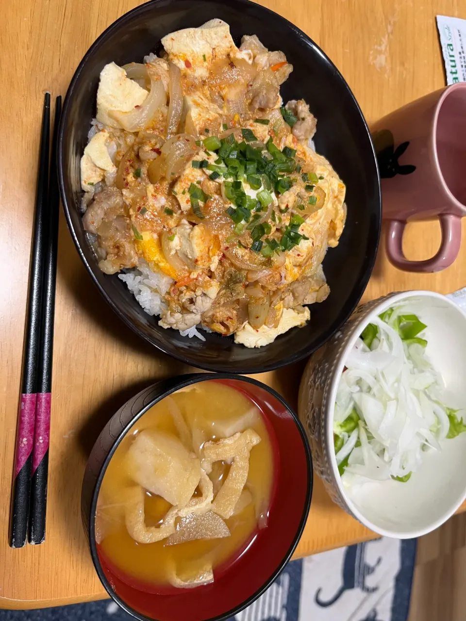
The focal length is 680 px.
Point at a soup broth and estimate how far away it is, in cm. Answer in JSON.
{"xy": [166, 481], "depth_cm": 31.9}
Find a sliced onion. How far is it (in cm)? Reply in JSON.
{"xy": [174, 100], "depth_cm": 31.8}
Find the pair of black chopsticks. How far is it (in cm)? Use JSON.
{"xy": [37, 350], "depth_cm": 31.8}
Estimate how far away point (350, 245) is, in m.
0.350
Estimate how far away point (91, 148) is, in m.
0.307
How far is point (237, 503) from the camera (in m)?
0.341
